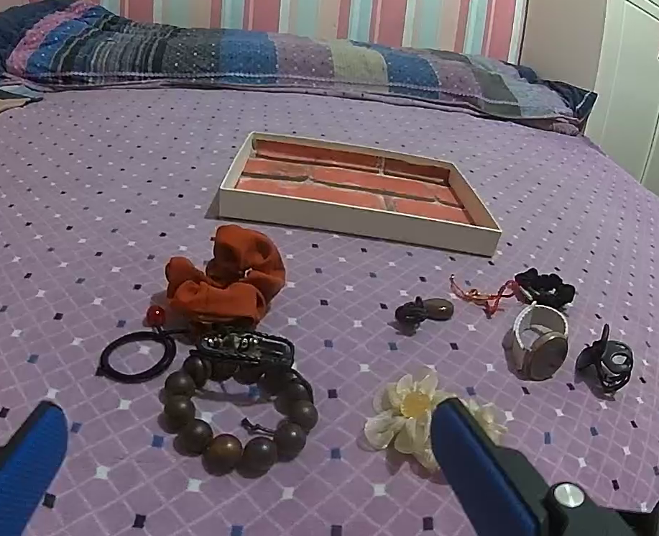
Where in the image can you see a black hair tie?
[136, 357]

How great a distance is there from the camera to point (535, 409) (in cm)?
30.2

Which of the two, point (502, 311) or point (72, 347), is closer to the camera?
point (72, 347)

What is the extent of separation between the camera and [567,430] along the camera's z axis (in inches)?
11.32

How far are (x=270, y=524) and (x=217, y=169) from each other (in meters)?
0.51

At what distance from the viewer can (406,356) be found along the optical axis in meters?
0.34

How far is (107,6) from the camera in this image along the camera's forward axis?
4.824ft

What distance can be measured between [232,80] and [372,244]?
0.86 metres

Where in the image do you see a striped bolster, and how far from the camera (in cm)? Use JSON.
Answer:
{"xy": [246, 52], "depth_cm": 113.9}

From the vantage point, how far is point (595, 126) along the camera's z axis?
1.38 m

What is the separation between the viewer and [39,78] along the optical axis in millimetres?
1017

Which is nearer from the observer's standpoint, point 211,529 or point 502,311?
point 211,529

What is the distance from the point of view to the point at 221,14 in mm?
1583

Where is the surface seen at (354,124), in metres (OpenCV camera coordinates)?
(0.064, -0.320, 0.960)

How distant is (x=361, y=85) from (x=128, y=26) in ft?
2.96

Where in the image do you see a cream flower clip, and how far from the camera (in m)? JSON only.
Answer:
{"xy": [411, 411], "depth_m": 0.264}

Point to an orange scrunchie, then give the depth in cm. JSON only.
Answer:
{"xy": [228, 278], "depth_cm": 33.5}

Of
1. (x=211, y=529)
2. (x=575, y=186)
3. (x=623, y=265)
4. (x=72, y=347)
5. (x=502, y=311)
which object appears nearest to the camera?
(x=211, y=529)

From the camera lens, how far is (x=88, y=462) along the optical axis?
0.677ft

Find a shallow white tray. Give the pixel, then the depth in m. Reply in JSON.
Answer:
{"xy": [353, 221], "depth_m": 0.488}

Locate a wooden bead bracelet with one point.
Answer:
(238, 415)

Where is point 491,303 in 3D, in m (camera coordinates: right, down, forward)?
(0.161, 0.034, 0.415)

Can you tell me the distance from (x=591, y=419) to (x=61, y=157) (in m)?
0.77
